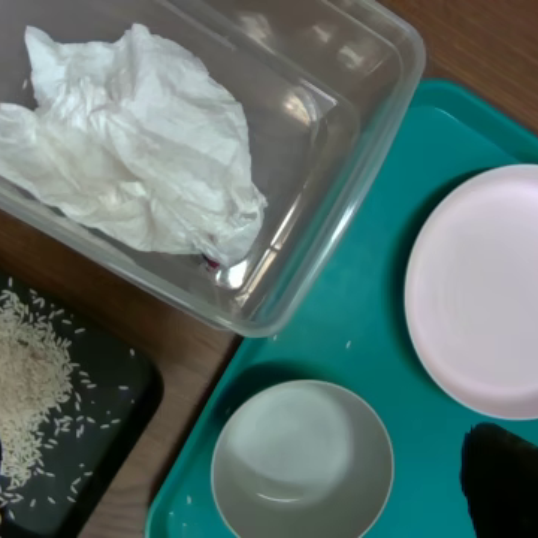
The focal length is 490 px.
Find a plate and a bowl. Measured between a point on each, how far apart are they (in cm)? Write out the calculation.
Plate: at (522, 281), depth ≈ 37.3 cm
Bowl: at (302, 461), depth ≈ 35.7 cm
Offset in the image plane ≈ 21.7 cm
Depth offset = 37.3 − 35.7 = 1.6 cm
Straight-line distance = √(offset in the image plane² + depth offset²) = √(21.7² + 1.6²) = 21.8 cm
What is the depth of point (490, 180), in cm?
35.8
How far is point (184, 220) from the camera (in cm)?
27.8
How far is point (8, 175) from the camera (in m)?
0.286
